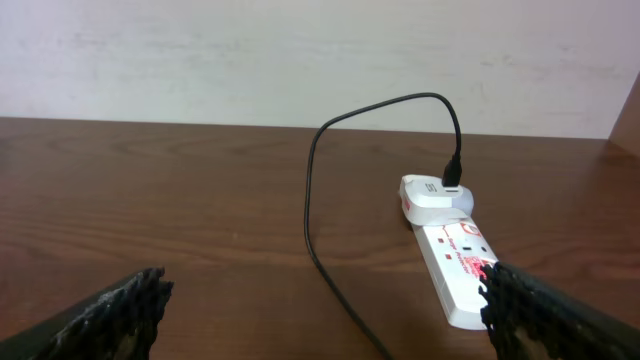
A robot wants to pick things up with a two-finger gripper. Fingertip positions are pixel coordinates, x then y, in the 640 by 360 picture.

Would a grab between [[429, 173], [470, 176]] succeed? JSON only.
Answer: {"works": true}

